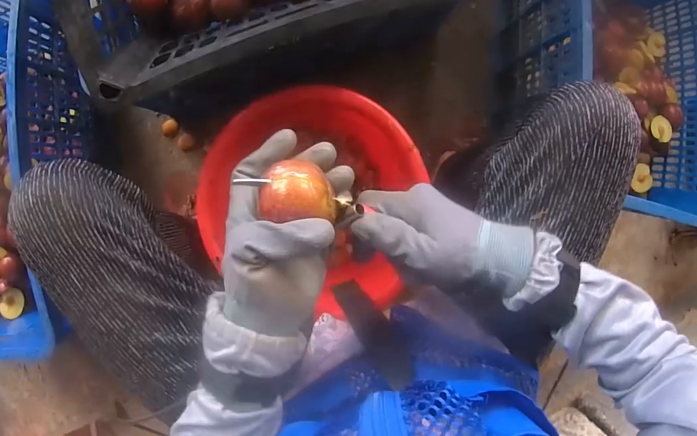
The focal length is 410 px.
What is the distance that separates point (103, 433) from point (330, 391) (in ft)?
2.41

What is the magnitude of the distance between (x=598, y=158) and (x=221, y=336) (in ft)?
1.04

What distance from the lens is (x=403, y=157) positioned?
50.0cm

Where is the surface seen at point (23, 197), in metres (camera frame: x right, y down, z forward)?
(-0.265, -0.022, 0.253)

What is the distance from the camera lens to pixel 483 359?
349mm

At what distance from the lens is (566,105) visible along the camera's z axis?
30.0 cm

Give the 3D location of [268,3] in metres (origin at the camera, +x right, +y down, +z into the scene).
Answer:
(-0.096, -0.259, 0.435)

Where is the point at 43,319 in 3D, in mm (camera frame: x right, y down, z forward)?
(-389, 122, 398)

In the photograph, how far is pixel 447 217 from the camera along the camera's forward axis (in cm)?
28.2

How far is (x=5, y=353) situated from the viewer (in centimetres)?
41.0

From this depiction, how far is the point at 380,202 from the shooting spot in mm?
285

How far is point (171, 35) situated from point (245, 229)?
33.6cm

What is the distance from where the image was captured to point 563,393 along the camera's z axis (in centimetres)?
69.9

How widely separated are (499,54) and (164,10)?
23.61 inches

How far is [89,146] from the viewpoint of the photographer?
0.60 m

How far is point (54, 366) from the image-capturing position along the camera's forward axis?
2.285ft
